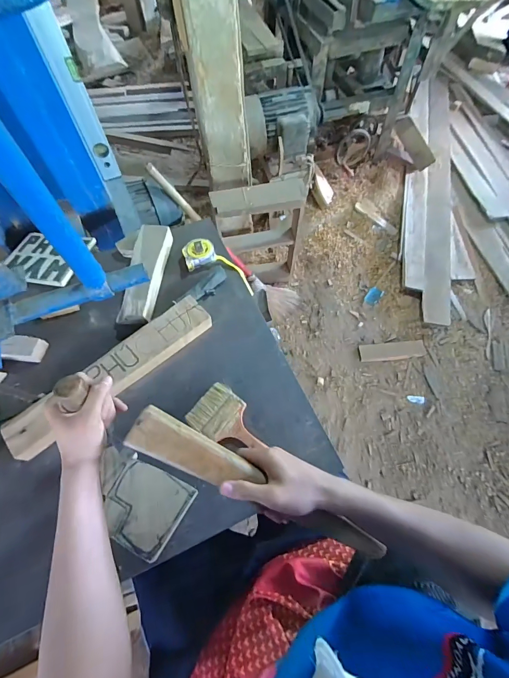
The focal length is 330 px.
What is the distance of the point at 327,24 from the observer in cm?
130.2

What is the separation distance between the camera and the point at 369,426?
1323 mm

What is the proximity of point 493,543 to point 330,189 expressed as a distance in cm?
184.2

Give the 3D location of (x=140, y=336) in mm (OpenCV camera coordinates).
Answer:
(-217, -4, 623)

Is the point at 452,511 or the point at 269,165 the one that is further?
the point at 269,165

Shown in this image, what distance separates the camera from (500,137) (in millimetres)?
2130

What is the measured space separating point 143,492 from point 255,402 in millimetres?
232

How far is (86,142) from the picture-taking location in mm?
795

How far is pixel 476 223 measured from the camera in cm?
179.6

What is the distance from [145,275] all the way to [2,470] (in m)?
0.427

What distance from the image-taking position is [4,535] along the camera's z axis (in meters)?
0.523

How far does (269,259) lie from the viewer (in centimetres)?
171.9

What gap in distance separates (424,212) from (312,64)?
0.927 m

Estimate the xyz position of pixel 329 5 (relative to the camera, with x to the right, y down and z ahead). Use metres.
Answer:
(0.295, -1.317, 1.293)

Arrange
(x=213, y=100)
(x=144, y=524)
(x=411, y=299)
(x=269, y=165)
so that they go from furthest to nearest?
(x=411, y=299) → (x=269, y=165) → (x=213, y=100) → (x=144, y=524)

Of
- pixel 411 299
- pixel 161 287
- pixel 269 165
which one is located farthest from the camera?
pixel 411 299

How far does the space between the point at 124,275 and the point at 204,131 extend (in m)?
0.897

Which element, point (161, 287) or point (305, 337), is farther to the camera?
point (305, 337)

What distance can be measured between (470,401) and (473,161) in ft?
5.282

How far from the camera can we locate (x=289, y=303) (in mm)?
1604

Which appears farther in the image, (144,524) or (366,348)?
(366,348)

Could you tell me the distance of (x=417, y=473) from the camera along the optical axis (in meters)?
1.222

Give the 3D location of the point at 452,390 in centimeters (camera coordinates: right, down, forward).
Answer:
(85.0, 22.2, 140.5)
